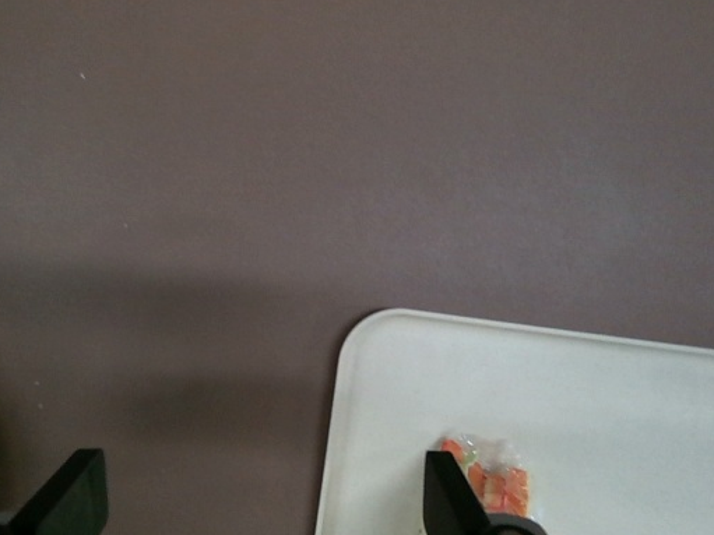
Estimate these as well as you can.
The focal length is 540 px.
[request] In the direction the gripper is pointing, how far off is the sandwich seen at 488,461? (Unit: inches)
[reply] 5.6 inches.
[request] Whether the sandwich seen at 488,461 is to the gripper's right. Write 1 for yes and 0 for no.
[reply] 1
[request] The tray seen at 598,405: still ahead of the fingertips after they advance 2 inches in the direction they face? Write 1 for yes and 0 for no.
[reply] 1
[request] Relative to my gripper, is the tray seen at 598,405 on the left or the right?
[reply] Right.
